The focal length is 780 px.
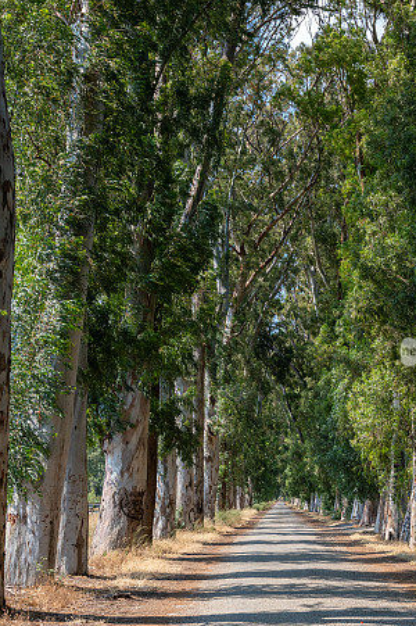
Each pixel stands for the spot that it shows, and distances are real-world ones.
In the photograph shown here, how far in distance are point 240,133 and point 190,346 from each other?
1052cm

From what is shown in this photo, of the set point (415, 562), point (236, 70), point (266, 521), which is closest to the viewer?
point (415, 562)

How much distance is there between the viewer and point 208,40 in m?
21.8

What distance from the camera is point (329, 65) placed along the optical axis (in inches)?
1064

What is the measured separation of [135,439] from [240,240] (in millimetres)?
17435

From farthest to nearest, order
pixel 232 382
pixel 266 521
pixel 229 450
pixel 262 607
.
1. pixel 266 521
2. pixel 229 450
3. pixel 232 382
4. pixel 262 607

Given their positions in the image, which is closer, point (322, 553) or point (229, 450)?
point (322, 553)

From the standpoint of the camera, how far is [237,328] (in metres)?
34.2

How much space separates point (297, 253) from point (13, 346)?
1120 inches

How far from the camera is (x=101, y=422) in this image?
16750 mm

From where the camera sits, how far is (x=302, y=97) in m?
28.9

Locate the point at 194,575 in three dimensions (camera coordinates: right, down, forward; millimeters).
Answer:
(-273, 5445, 16007)

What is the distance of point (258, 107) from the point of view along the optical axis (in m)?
30.4

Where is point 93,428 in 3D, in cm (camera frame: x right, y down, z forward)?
(-241, 244, 1657)

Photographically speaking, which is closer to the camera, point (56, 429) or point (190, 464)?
point (56, 429)

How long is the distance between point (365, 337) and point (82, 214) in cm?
1391

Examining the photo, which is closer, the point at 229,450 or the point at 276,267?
the point at 276,267

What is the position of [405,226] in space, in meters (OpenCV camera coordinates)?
(5.05, -2.19, 19.82)

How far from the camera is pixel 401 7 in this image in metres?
21.5

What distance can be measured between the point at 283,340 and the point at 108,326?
31.4m

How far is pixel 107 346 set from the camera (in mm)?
14597

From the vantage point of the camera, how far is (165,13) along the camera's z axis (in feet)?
51.0

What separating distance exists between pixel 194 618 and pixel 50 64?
8.39 m
